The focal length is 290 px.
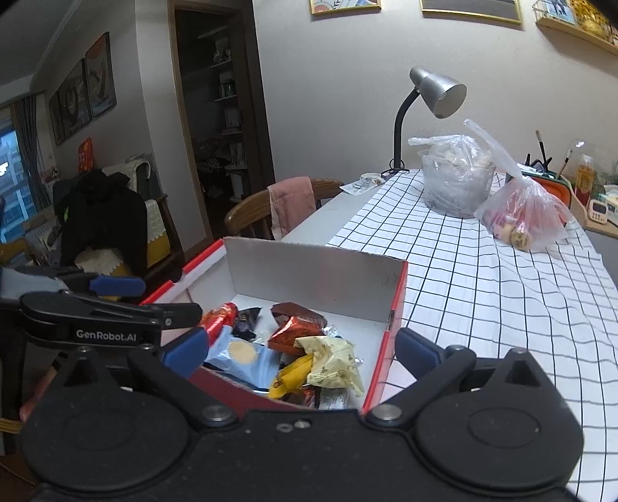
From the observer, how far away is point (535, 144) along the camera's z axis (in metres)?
0.731

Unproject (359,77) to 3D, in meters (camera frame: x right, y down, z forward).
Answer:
(0.217, -0.729, 0.944)

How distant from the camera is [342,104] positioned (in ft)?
3.407

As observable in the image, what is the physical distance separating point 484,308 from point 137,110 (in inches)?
87.34

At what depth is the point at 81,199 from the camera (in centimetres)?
132.1

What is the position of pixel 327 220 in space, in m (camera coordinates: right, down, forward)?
(0.058, -0.105, 0.714)

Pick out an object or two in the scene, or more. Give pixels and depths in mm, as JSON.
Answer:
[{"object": "worktop", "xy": [483, 293], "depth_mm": 417}, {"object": "silver desk lamp", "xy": [436, 92], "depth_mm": 629}]

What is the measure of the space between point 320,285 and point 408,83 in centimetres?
91.8

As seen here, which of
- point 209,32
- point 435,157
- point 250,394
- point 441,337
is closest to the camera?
point 250,394

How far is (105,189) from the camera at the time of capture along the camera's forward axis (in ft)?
4.580

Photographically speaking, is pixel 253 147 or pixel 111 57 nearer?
pixel 111 57

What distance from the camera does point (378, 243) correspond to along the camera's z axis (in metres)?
0.595

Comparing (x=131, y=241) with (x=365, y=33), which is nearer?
(x=365, y=33)

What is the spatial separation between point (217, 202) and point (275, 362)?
3355 millimetres

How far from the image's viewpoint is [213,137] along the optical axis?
3342mm

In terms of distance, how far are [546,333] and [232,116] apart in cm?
341.9

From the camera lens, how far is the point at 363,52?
88.0 centimetres

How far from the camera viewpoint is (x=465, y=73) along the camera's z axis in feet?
2.445
